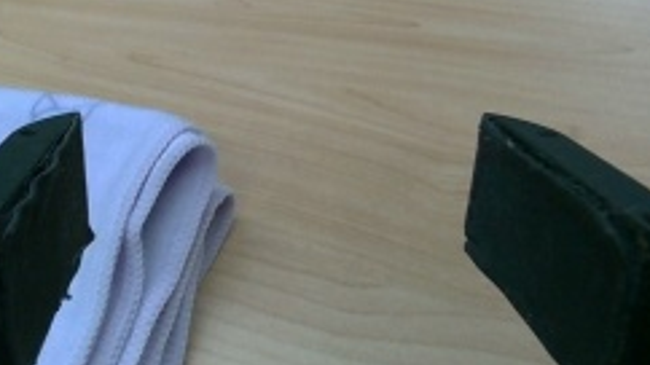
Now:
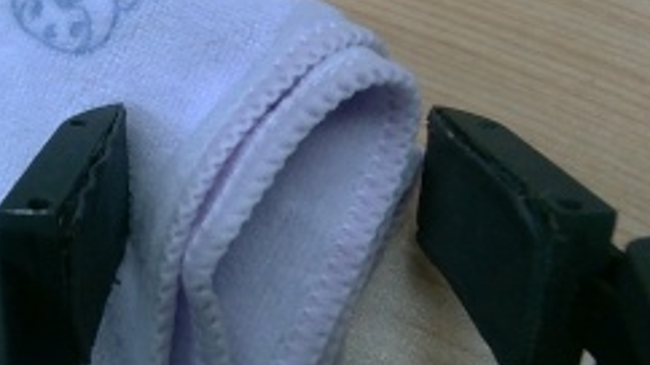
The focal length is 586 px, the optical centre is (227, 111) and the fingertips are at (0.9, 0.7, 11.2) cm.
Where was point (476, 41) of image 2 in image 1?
[268, 145]
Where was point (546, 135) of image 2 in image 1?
[301, 184]
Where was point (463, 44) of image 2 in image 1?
[262, 147]
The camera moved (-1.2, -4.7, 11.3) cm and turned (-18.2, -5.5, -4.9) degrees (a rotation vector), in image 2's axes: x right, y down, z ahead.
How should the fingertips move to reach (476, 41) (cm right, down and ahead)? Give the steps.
Same point in image 1: (268, 145)
Lens distortion: small
Corrected for the turn = (268, 145) rotated by (18.2, 5.5, 4.9) degrees = (333, -39)
Parallax in x = 333 - 476 = -143 px
Pixels from centre = 333 - 227 = 106 px
Depth = (focal length * move right - pixels from centre * move ahead) / parallax = (586 * (-1.2) - 106 * 11.3) / (-143) = (-703.2 - 1197.8) / (-143) = -1901 / (-143) = 13.3 cm
Right of the camera = (x - centre x) * depth / focal length = (476 - 227) * 13.3 / 586 = 5.7 cm
Down from the camera = (y - centre y) * depth / focal length = (41 - 111) * 13.3 / 586 = -1.6 cm
From the fingertips = (right, down, depth) - fingertips = (5.7, -1.6, 13.3) - (0.9, 0.7, 11.2) = (4.8, -2.3, 2.1) cm
Between the fingers? no
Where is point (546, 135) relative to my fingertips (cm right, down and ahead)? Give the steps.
Same point in image 1: (301, 184)
Lens distortion: small
Corrected for the turn = (301, 184) rotated by (18.2, 5.5, 4.9) degrees = (362, 5)
Parallax in x = 362 - 546 = -184 px
Pixels from centre = 362 - 227 = 135 px
Depth = (focal length * move right - pixels from centre * move ahead) / parallax = (586 * (-1.2) - 135 * 11.3) / (-184) = (-703.2 - 1525.5) / (-184) = -2228.7 / (-184) = 12.1 cm
Right of the camera = (x - centre x) * depth / focal length = (546 - 227) * 12.1 / 586 = 6.6 cm
Down from the camera = (y - centre y) * depth / focal length = (135 - 111) * 12.1 / 586 = 0.5 cm
From the fingertips = (right, down, depth) - fingertips = (6.6, 0.5, 12.1) - (0.9, 0.7, 11.2) = (5.7, -0.2, 0.9) cm
Between the fingers? no
